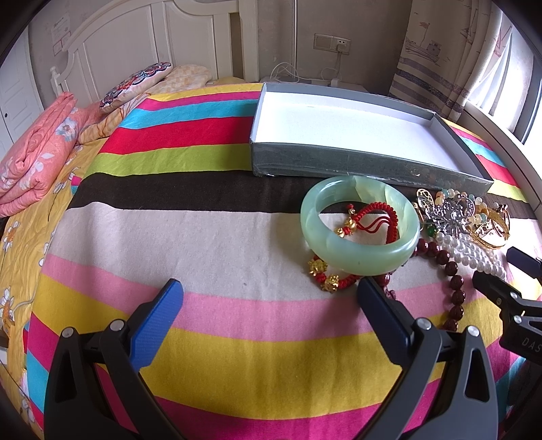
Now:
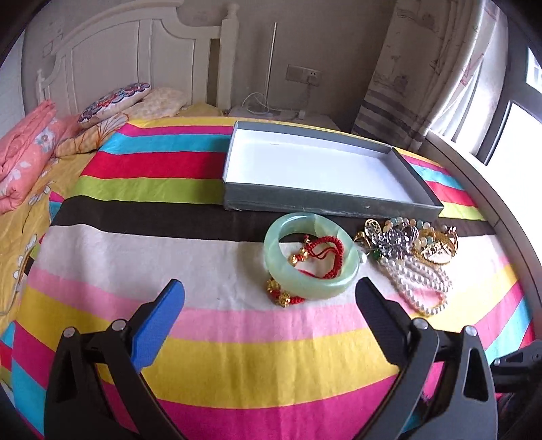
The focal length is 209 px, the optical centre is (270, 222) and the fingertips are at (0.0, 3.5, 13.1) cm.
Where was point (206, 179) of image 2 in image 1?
[232, 144]
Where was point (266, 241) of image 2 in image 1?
[303, 211]
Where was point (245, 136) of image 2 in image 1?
[275, 98]
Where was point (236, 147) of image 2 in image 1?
[265, 109]
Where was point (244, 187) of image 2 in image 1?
[276, 147]
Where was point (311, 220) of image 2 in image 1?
[353, 183]
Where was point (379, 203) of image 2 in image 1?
[430, 170]
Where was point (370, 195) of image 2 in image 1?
[419, 160]
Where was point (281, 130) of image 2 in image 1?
[315, 92]
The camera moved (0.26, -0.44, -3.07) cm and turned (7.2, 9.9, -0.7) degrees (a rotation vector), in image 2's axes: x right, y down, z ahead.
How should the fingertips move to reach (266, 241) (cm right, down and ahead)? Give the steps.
Same point in image 1: (303, 211)
Lens distortion: small
Without the rotation = (303, 211) rotated by (-7.2, -9.9, 0.7) degrees = (267, 238)
Shift in y = 238 − 241 = -3 px, too small to triangulate
Estimated depth ≈ 15.1 cm
Right of the camera = (x − centre x) × depth ÷ focal length = (266 − 270) × 15.1 ÷ 209 = -0.3 cm
Down from the camera = (y − centre y) × depth ÷ focal length = (241 − 222) × 15.1 ÷ 209 = 1.4 cm
Offset = (right, down, depth) − fingertips = (-0.3, 1.4, 15.1) − (0.0, 3.5, 13.1) = (-0.3, -2.1, 2.0) cm
Would closing now pinch that exact spot? no
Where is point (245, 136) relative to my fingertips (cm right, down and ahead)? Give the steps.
Same point in image 1: (275, 98)
Lens distortion: too large to triangulate
Estimated depth ≈ 29.4 cm
Right of the camera ≈ -3.8 cm
Down from the camera ≈ -13.0 cm
Offset = (right, down, depth) − fingertips = (-3.8, -13.0, 29.4) − (0.0, 3.5, 13.1) = (-3.8, -16.5, 16.3) cm
Would closing now pinch that exact spot? no
